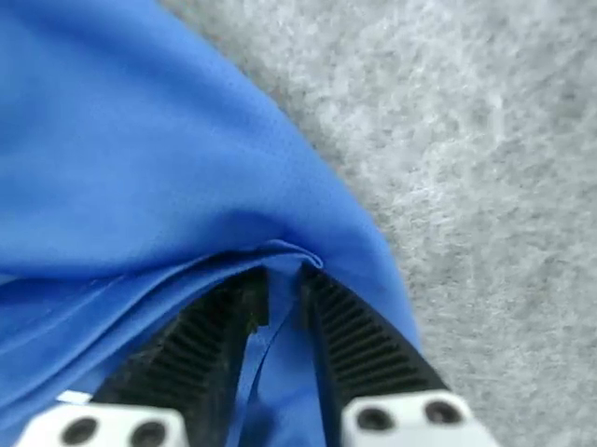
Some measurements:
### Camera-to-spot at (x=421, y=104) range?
10.3 cm

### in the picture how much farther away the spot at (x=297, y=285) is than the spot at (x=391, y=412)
5.1 cm

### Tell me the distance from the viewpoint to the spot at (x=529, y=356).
13.7 cm

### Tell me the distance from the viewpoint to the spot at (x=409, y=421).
7.4 cm

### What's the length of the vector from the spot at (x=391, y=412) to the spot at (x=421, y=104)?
6.9 cm

